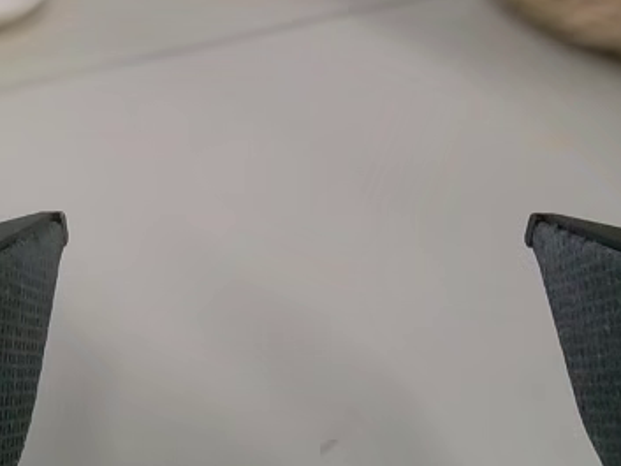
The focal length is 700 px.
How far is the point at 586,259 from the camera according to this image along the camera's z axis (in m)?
0.091

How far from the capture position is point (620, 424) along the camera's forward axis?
3.37 inches

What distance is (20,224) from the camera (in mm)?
90

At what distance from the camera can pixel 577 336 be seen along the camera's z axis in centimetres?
9.5

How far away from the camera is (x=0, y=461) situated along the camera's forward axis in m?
0.074

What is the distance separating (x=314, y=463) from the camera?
14.6 centimetres

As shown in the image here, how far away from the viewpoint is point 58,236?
98mm

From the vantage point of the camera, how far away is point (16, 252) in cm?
8.0
